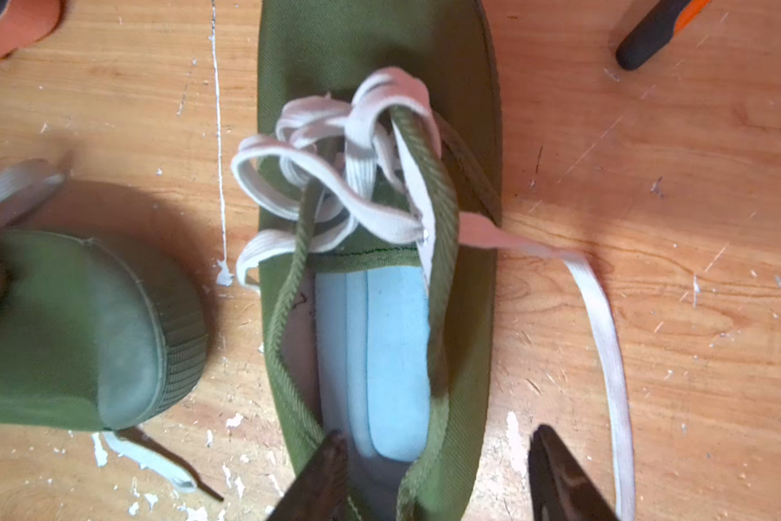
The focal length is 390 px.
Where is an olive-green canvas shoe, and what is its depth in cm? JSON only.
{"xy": [54, 329], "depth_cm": 18.8}
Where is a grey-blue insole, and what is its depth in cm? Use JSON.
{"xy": [371, 305], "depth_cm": 17.0}
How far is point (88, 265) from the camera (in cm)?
18.7
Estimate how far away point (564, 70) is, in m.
0.175
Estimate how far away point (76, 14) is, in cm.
23.4
